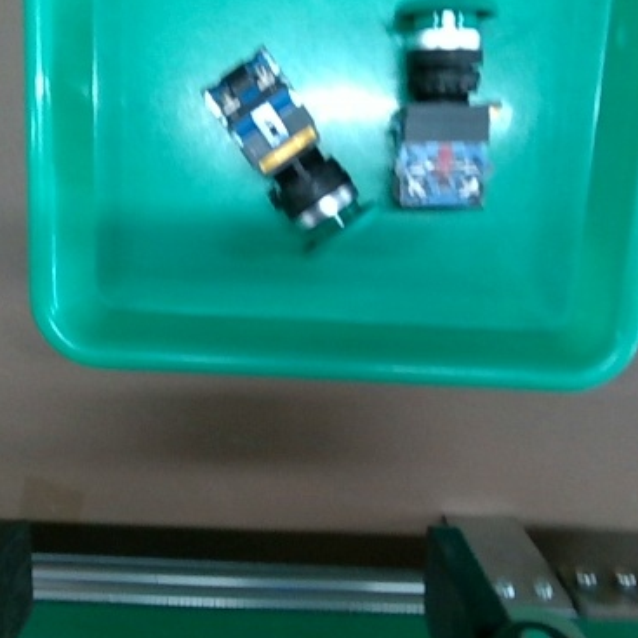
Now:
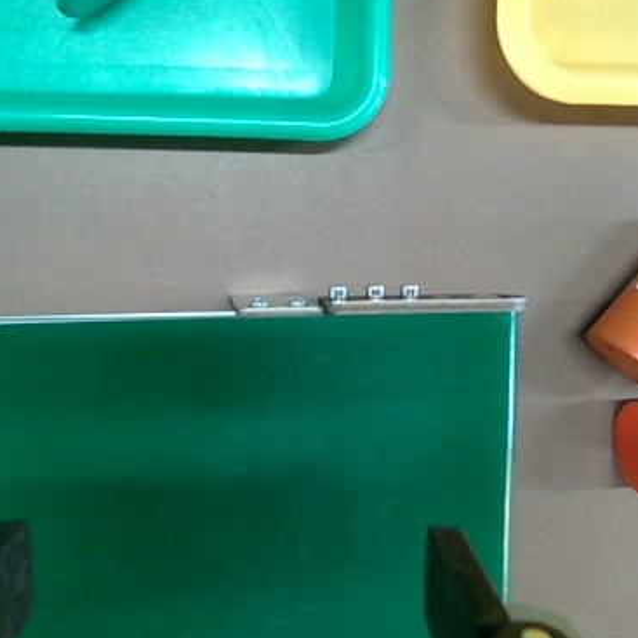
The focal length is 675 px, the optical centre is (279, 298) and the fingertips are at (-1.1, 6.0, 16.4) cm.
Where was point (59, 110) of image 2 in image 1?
[295, 357]
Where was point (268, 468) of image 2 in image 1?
out of view
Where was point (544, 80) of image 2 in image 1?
out of view
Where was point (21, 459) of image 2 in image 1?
out of view
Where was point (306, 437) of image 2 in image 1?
out of view
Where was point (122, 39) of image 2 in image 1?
[359, 278]
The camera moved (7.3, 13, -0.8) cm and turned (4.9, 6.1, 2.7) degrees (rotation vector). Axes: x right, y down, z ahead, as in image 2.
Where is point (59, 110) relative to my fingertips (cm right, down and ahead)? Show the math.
Same point in image 1: (295, 357)
Lens distortion: small
Without the rotation = (295, 357) rotated by (-4.9, -6.1, -2.7) degrees = (227, 417)
Parallax in y = 417 - 110 = 307 px
Pixels from centre = 417 - 298 = 119 px
Depth = (focal length × move down - pixels from centre × move ahead) / parallax = (675 × 13 - 119 × (-0.8)) / 307 = (8775 - (-95.2)) / 307 = 8870.2 / 307 = 28.9 cm
Right of the camera = (x - centre x) × depth / focal length = (59 - 279) × 28.9 / 675 = -9.4 cm
Down from the camera = (y - centre y) × depth / focal length = (110 - 298) × 28.9 / 675 = -8.0 cm
Offset = (right, down, depth) - fingertips = (-9.4, -8.0, 28.9) - (-1.1, 6.0, 16.4) = (-8.3, -14.0, 12.5) cm
Is that point where the fingertips would close? no
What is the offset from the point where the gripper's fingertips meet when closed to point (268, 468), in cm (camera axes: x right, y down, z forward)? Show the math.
Same point in image 1: out of view, so can't triangulate
Depth ≈ 26.0 cm
Right of the camera = (x - centre x) × depth / focal length = (268 - 279) × 26.0 / 675 = -0.4 cm
Down from the camera = (y - centre y) × depth / focal length = (468 - 298) × 26.0 / 675 = 6.5 cm
Offset = (right, down, depth) - fingertips = (-0.4, 6.5, 26.0) - (-1.1, 6.0, 16.4) = (0.7, 0.5, 9.6) cm
Is that point where the fingertips would close? no
